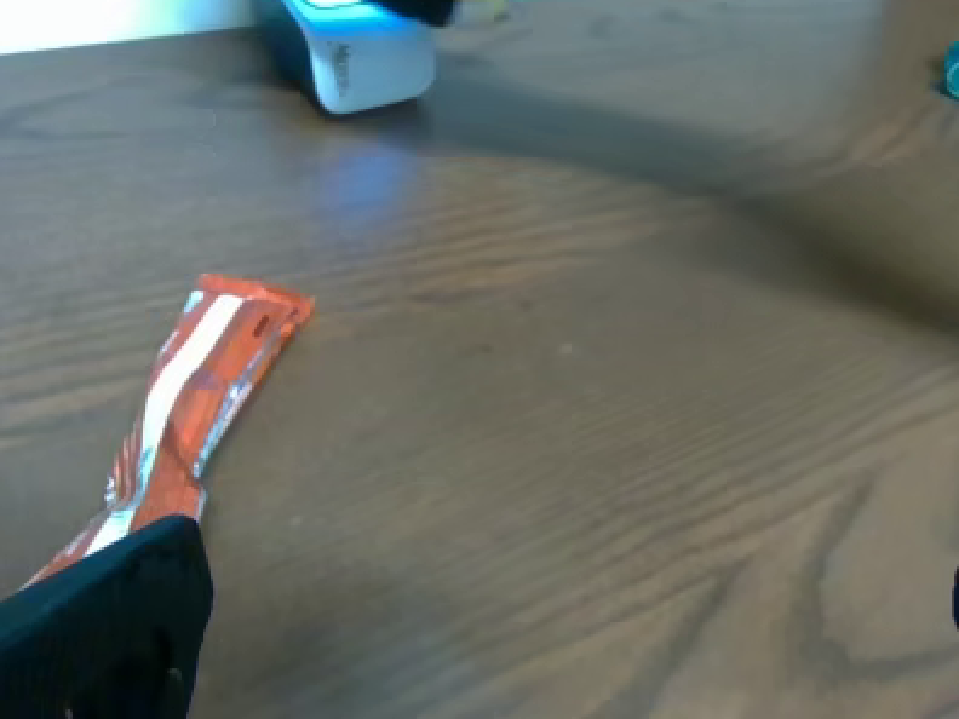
**Which way is the red packet at (240, 320), left or right of the gripper jaws? Return JSON.**
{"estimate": "left"}

**How far is the red packet at (240, 320) in front of your fingers, counting only the gripper's forward direction? Answer in inches. Return JSON.**
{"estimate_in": 9.5}

